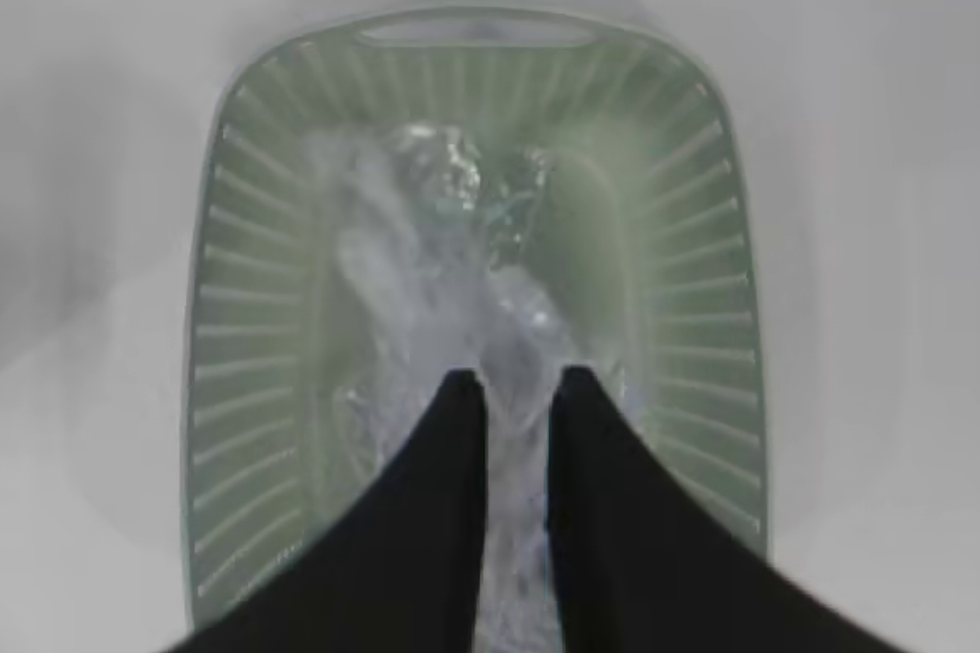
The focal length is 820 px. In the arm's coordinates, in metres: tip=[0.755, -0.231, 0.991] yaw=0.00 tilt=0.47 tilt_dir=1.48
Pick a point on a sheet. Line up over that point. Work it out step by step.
Sheet: at (435, 227)
Spot straight below the gripper: (480, 310)
Error right in the picture ≈ -0.017 m
Error up in the picture ≈ 0.031 m
Picture right, in the arm's axes = (cos(yaw), sin(yaw)) = (cos(0.00), sin(0.00)) = (1.000, 0.000)
Picture up, in the arm's axes = (-sin(yaw), cos(yaw)) = (0.000, 1.000)
Move = error right × picture right + error up × picture up = -0.017 × (1.000, 0.000) + 0.031 × (0.000, 1.000) = (-0.017, 0.031) m
Target = tip + move = (0.755, -0.231) + (-0.017, 0.031) = (0.738, -0.200) m
Length of the move = √((-0.017)² + 0.031²) = 0.035 m
Lined up already (within 0.02 m)? 0.035 ≥ 0.02, so no
